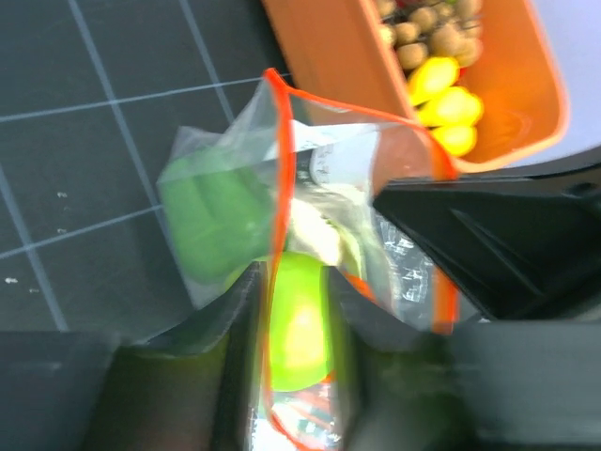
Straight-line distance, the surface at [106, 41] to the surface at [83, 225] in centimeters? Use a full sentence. Taking depth into account, the surface at [106, 41] and the surface at [83, 225] are 18.0 cm apart.
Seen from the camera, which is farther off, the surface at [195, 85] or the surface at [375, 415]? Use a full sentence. Measured from the camera, the farther of the surface at [195, 85] and the surface at [375, 415] is the surface at [195, 85].
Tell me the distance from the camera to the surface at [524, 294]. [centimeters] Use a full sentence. Seen from the camera, the surface at [524, 294] lies at a depth of 15.2 cm.
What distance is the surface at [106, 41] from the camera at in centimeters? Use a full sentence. From the viewpoint of this photo, the surface at [106, 41] is 35.1 cm away.
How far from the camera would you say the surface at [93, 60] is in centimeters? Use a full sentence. The depth at the surface at [93, 60] is 34.2 cm.
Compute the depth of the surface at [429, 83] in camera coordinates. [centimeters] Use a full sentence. The camera sees the surface at [429, 83] at a depth of 35.3 cm.
